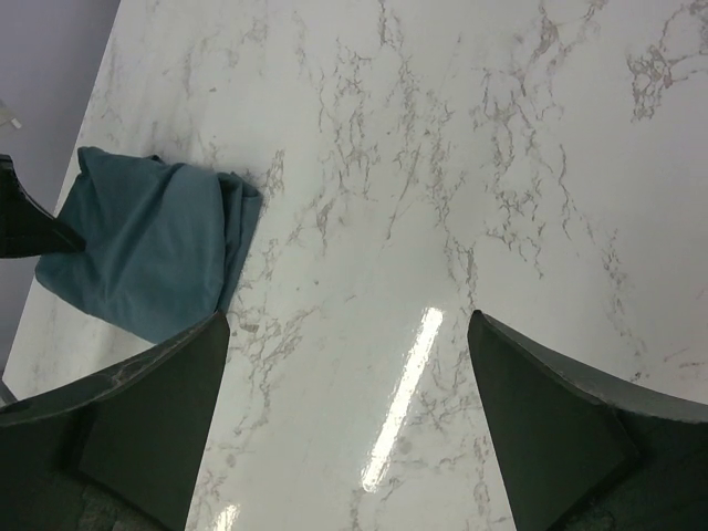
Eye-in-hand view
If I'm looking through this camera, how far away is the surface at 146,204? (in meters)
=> around 0.481 m
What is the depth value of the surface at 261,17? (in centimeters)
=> around 49.5 cm
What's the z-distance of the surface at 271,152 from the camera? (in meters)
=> around 0.458 m
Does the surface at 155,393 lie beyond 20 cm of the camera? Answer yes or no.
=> no
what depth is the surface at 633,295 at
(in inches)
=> around 10.9 in
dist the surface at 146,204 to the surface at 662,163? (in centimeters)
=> around 47.7 cm
